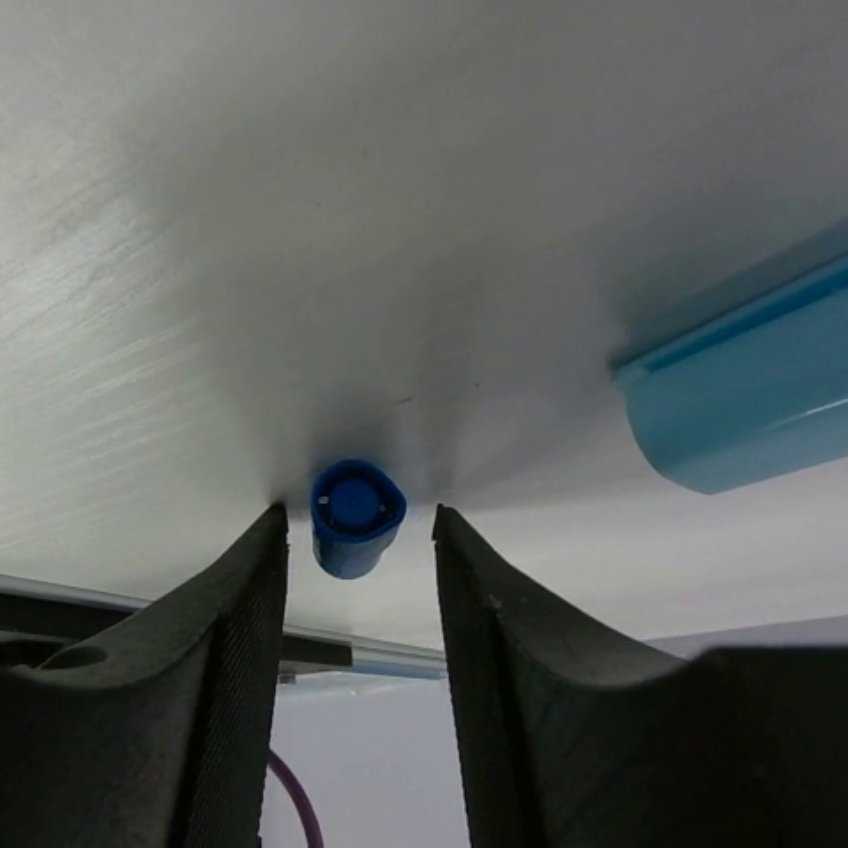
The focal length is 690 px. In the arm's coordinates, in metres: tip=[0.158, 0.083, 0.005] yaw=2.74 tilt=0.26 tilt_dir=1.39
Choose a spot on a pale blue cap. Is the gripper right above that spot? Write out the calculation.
Pale blue cap: pixel (794, 380)
Where the gripper would land: (357, 522)
Error right in the picture ≈ 0.049 m
Error up in the picture ≈ 0.077 m
Picture right, in the arm's axes = (cos(yaw), sin(yaw)) = (cos(2.74), sin(2.74)) = (-0.920, 0.391)
Picture up, in the arm's axes = (-sin(yaw), cos(yaw)) = (-0.391, -0.920)
Move = error right × picture right + error up × picture up = 0.049 × (-0.920, 0.391) + 0.077 × (-0.391, -0.920) = (-0.075, -0.052) m
Goal = tip + move = (0.158, 0.083) + (-0.075, -0.052) = (0.083, 0.031) m
Distance to move = √((-0.075)² + (-0.052)²) = 0.091 m
Lined up (within 0.02 m)? 0.091 ≥ 0.02, so no
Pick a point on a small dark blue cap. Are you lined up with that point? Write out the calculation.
Small dark blue cap: pixel (355, 504)
Where the gripper would land: (357, 522)
Error right in the picture ≈ 0.000 m
Error up in the picture ≈ 0.024 m
Picture right, in the arm's axes = (cos(yaw), sin(yaw)) = (cos(2.74), sin(2.74)) = (-0.920, 0.391)
Picture up, in the arm's axes = (-sin(yaw), cos(yaw)) = (-0.391, -0.920)
Move = error right × picture right + error up × picture up = 0.000 × (-0.920, 0.391) + 0.024 × (-0.391, -0.920) = (-0.009, -0.022) m
Goal = tip + move = (0.158, 0.083) + (-0.009, -0.022) = (0.149, 0.061) m
Distance to move = √((-0.009)² + (-0.022)²) = 0.024 m
Lined up (within 0.02 m)? 0.024 ≥ 0.02, so no
